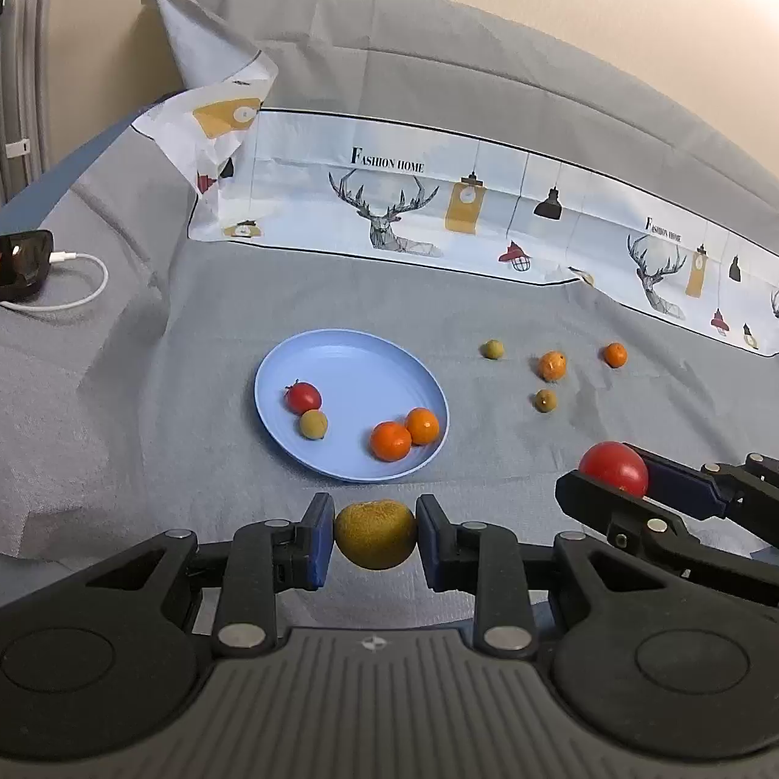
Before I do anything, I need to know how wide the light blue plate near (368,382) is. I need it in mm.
I'd estimate 193 millimeters.
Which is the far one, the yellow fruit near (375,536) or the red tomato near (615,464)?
It's the red tomato.
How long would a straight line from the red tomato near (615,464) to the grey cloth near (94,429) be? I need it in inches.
11 inches
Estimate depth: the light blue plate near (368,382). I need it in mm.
It's about 480 millimeters away.
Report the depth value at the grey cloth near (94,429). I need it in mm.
About 246 millimeters from the camera.
